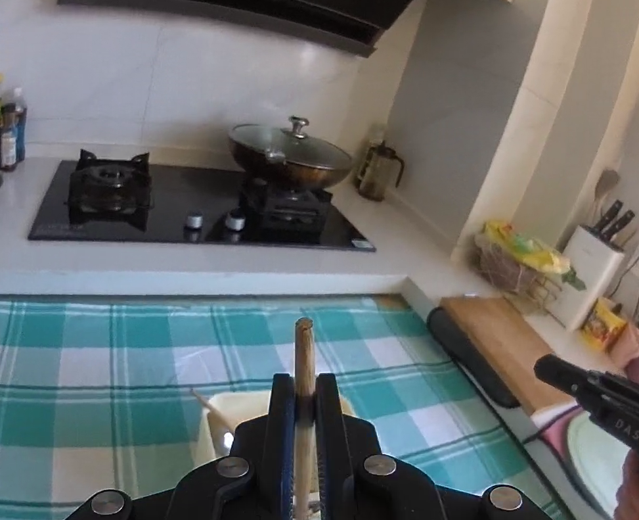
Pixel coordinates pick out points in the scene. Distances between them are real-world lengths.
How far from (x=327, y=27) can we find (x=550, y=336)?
3.232 ft

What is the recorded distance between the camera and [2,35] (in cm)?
68.8

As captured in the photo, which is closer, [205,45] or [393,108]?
[205,45]

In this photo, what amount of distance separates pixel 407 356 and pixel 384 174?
0.703 metres

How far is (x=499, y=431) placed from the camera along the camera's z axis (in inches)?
24.40

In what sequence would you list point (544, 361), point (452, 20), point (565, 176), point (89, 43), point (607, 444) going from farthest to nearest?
point (452, 20) → point (565, 176) → point (89, 43) → point (607, 444) → point (544, 361)

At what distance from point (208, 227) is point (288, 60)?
609 mm

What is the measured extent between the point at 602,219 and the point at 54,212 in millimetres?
1272

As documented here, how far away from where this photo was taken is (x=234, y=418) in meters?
0.388

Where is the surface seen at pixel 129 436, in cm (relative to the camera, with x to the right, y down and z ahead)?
(-23.4, 21.6, 42.7)

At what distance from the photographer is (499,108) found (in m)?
0.918

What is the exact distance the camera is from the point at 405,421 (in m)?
0.594

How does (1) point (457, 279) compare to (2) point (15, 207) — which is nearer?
(2) point (15, 207)

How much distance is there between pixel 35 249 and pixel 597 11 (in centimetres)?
144.6

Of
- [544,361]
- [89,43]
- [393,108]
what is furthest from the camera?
[393,108]

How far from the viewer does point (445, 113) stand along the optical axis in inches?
42.90

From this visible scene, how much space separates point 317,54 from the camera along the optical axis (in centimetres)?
111.9

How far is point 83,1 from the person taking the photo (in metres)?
0.699

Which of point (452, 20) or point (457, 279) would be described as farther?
point (452, 20)

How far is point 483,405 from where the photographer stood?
0.671 meters

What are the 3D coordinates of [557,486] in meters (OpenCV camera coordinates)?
(0.393, 0.357, 0.498)

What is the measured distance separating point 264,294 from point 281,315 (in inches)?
2.17

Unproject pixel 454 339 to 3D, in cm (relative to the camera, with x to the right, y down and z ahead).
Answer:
(26.2, 15.0, 74.2)
